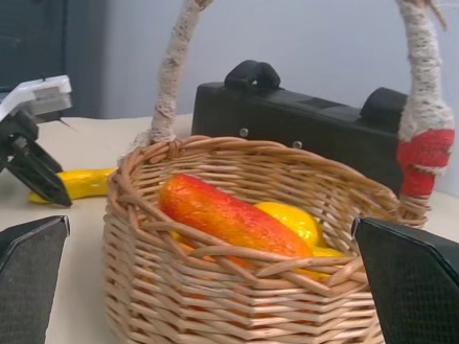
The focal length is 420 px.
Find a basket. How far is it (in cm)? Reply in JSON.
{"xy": [253, 337], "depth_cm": 20.0}
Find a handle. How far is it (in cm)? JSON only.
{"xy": [428, 120], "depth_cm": 21.1}
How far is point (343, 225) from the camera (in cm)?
34.0
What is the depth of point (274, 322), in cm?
19.9
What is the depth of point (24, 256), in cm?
7.5
